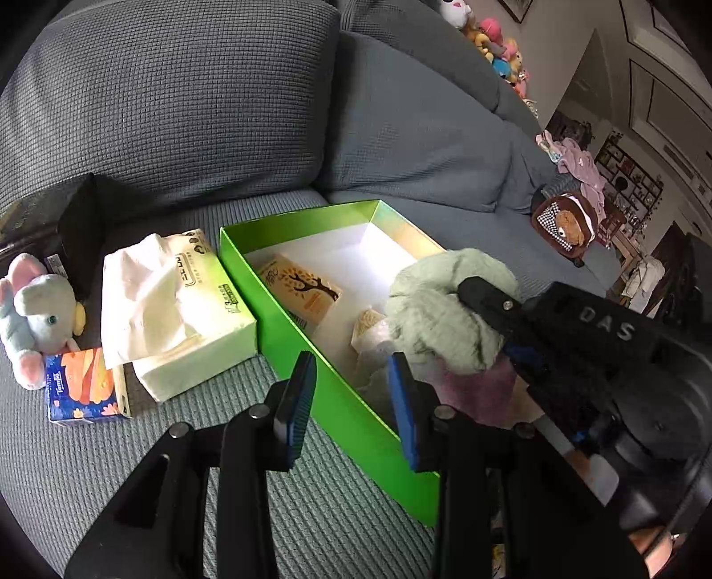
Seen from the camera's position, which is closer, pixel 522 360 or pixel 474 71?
pixel 522 360

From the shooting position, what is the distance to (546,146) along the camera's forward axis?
105.8 cm

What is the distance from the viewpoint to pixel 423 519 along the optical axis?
0.142 meters

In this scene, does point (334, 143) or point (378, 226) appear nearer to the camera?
point (378, 226)

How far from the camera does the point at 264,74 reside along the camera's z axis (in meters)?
0.257

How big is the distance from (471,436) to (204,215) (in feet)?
1.242

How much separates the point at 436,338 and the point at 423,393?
2.14 inches

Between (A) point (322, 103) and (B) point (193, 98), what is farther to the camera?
(A) point (322, 103)

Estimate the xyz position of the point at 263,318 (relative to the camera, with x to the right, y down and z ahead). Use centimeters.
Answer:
(-6.3, 1.8, 18.0)

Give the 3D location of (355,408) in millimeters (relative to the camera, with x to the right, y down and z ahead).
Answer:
(0, 63, 139)

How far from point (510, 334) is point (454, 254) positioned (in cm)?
6.7

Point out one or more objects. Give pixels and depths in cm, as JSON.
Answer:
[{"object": "tissue pack", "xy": [303, 289], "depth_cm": 25.4}, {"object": "green box", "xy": [341, 407], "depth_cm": 15.1}, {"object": "sofa", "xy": [223, 111], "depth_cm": 25.6}]

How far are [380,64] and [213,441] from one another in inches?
22.97

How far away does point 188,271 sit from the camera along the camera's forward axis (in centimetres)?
17.7

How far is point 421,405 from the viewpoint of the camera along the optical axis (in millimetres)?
83

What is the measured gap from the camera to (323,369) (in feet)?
0.481

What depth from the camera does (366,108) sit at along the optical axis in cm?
42.1

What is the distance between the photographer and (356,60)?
0.362 m
